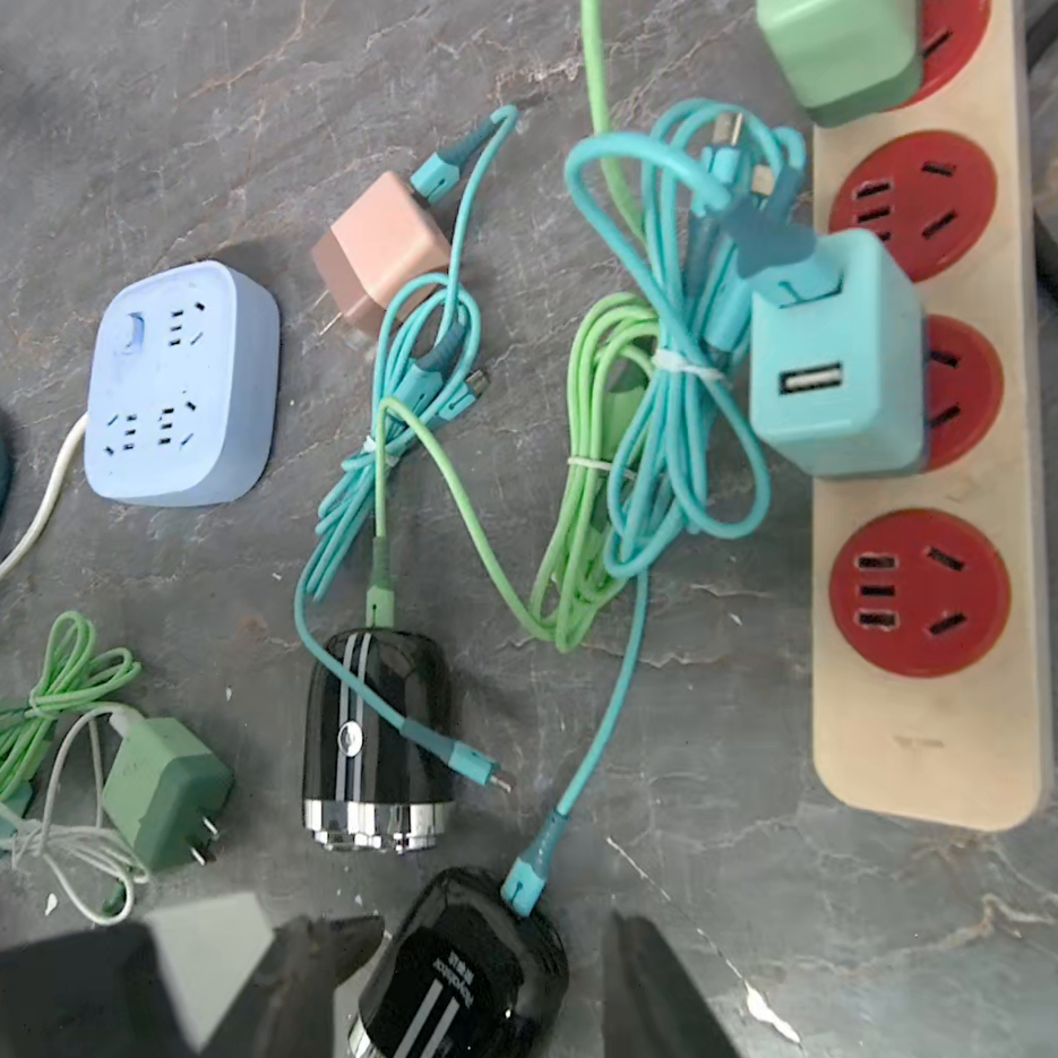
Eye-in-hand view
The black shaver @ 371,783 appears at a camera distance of 24.8 cm.
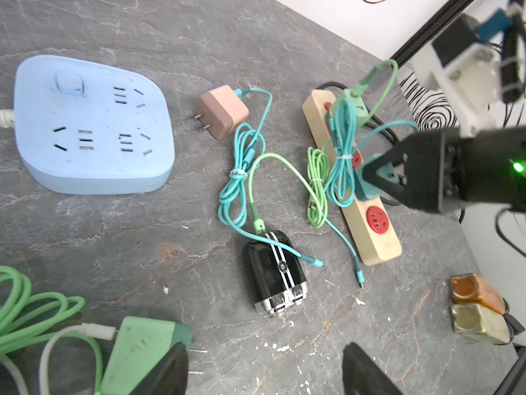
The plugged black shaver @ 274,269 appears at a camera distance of 21.3 cm.
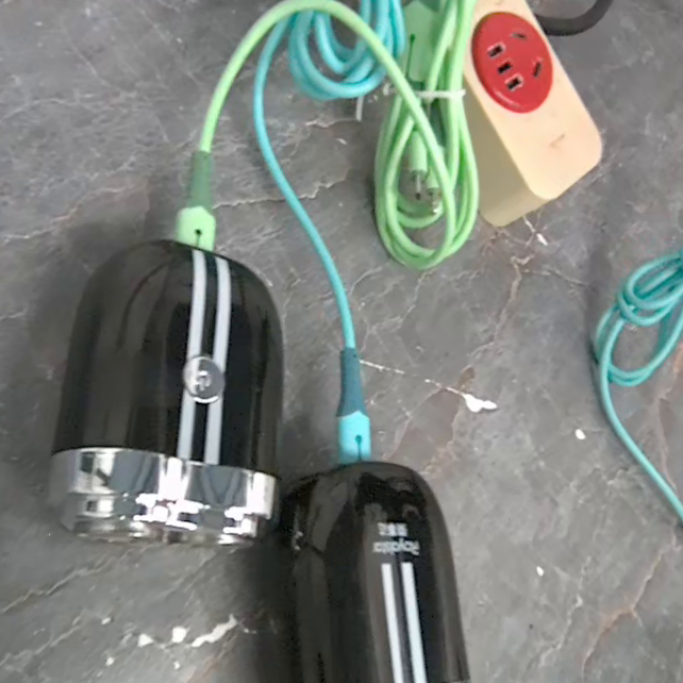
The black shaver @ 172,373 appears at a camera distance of 16.5 cm.
